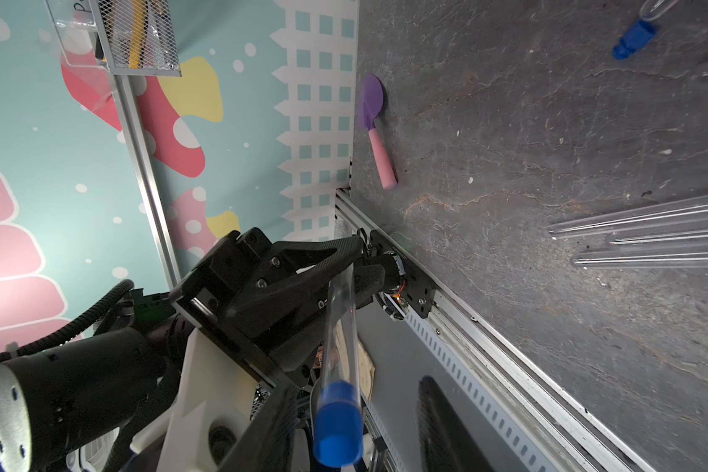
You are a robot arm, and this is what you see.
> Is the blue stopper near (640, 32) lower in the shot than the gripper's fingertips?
No.
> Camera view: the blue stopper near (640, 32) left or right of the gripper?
Right, as far as I can tell.
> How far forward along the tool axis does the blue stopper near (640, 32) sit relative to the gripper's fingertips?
Roughly 17.3 cm.
